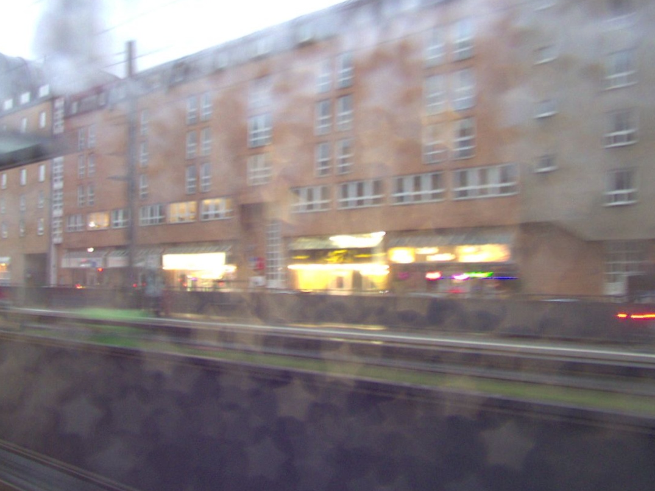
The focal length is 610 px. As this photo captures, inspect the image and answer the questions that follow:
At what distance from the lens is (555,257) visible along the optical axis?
109ft

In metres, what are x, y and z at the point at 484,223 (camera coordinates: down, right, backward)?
(-1.16, 8.40, -34.61)

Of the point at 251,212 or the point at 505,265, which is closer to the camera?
the point at 505,265

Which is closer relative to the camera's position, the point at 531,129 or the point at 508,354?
the point at 508,354

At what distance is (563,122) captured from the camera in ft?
105

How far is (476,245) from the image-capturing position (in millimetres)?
34503

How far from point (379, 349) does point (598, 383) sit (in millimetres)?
3797

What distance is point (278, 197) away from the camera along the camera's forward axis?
1674 inches

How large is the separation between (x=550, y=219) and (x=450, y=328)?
20011 millimetres

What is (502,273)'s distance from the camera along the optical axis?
115ft

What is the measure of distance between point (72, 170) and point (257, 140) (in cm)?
4315

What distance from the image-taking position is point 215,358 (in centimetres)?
1172

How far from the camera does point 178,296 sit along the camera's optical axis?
19660mm

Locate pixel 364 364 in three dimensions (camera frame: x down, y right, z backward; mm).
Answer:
(2254, 685, -11979)

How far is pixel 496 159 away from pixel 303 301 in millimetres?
21143

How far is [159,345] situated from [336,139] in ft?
92.5

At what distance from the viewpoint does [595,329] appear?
12.5 metres

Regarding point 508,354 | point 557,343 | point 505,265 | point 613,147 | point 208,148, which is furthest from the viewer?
point 208,148

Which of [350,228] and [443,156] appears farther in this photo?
[350,228]

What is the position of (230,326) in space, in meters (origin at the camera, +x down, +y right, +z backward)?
(2.26, -2.77, -17.07)

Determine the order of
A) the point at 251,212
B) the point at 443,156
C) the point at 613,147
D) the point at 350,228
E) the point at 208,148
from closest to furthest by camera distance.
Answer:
the point at 613,147 → the point at 443,156 → the point at 350,228 → the point at 251,212 → the point at 208,148

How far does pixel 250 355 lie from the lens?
12.4 m

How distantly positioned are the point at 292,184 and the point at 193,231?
33.5 ft
